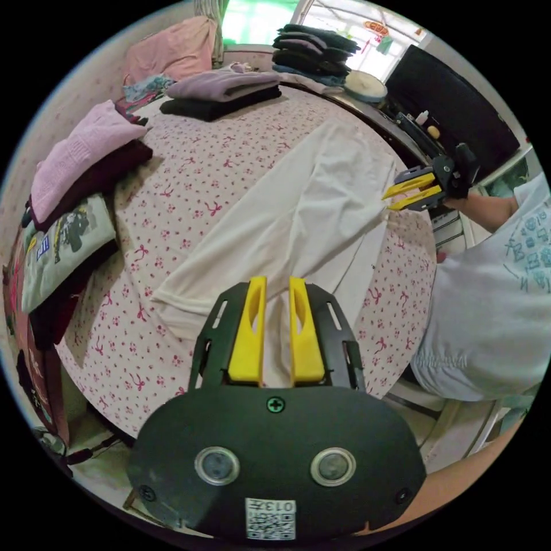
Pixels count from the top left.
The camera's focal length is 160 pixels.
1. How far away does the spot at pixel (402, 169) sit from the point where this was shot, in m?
That's 0.383 m.
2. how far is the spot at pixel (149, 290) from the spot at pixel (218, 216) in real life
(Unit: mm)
About 156 mm.
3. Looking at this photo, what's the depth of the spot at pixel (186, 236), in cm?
The camera is 22.0 cm from the spot at pixel (186, 236).
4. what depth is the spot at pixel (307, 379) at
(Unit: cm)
I'd say 6.1 cm.
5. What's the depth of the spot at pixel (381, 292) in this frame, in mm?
Approximately 258 mm.
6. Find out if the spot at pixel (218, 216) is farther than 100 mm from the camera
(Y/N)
Y
